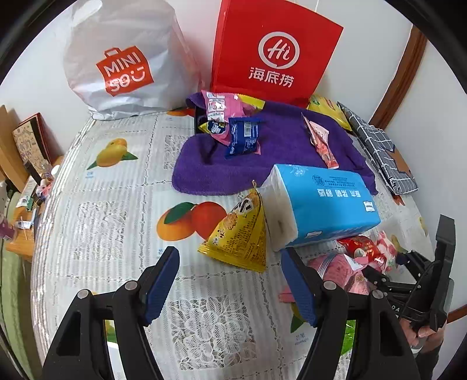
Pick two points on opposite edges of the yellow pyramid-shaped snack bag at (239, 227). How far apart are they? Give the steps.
Real size: about 5.3 cm
Endpoints: (225, 216), (266, 250)
Size in pixels = sqrt((266 - 225)^2 + (250 - 216)^2) = 53 px
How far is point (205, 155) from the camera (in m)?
0.237
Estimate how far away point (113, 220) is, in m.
0.180
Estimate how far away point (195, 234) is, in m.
0.191
